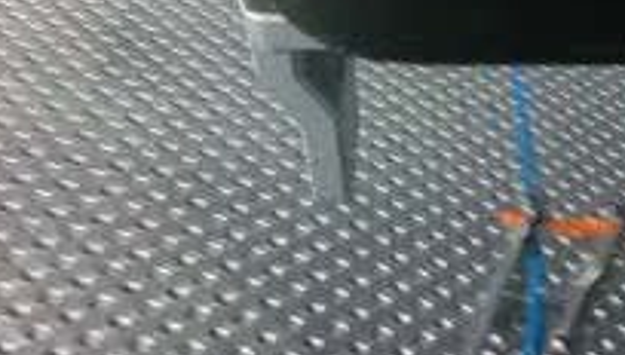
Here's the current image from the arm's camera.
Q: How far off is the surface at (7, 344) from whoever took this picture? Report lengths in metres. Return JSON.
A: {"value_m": 0.390}
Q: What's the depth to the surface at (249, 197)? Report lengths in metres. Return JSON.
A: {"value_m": 0.478}
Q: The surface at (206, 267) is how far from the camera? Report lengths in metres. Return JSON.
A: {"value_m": 0.437}
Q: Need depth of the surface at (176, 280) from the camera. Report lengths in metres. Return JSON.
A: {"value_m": 0.428}
